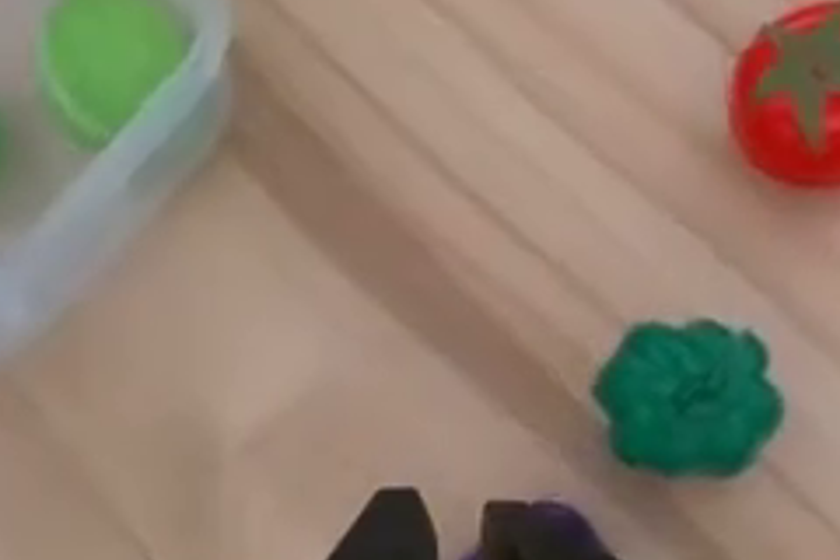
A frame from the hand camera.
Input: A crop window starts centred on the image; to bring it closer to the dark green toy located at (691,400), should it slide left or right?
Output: right
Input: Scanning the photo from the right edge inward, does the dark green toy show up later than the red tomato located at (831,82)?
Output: yes
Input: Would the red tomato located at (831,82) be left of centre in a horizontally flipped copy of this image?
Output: yes
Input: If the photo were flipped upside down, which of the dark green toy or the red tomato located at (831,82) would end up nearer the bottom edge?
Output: the red tomato
